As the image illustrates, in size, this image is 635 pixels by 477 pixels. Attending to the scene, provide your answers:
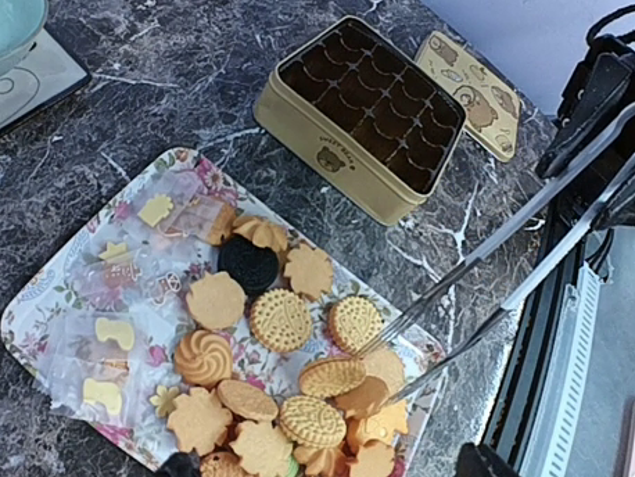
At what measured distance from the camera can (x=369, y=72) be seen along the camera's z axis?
47.0cm

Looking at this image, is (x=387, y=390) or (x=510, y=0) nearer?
(x=387, y=390)

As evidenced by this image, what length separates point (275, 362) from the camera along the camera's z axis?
0.338m

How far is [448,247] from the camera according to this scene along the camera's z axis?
0.483 m

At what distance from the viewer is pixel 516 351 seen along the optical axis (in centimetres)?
46.2

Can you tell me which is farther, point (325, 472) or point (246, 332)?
point (246, 332)

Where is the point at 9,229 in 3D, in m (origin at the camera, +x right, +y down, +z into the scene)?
(-0.219, -0.005, 0.290)

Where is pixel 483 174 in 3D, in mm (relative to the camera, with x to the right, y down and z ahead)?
(210, -81, 575)

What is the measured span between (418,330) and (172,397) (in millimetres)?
220

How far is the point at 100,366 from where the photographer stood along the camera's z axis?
272mm

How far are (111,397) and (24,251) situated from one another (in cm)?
12.0

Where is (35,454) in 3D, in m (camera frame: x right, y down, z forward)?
(-0.174, 0.135, 0.239)

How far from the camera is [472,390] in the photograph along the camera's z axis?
1.355 feet

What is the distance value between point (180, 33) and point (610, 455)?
68.5 centimetres

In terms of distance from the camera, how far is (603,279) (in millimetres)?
610

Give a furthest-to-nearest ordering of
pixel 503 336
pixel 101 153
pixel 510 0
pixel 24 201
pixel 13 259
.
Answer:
pixel 510 0 > pixel 503 336 > pixel 101 153 > pixel 24 201 > pixel 13 259

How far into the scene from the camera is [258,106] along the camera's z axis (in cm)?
42.8

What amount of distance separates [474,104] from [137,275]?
1.683ft

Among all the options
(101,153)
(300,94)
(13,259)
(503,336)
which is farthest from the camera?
(503,336)

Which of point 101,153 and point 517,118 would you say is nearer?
point 101,153

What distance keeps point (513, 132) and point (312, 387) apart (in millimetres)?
499

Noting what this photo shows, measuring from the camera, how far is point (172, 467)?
79mm

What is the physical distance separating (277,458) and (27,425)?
16.2cm
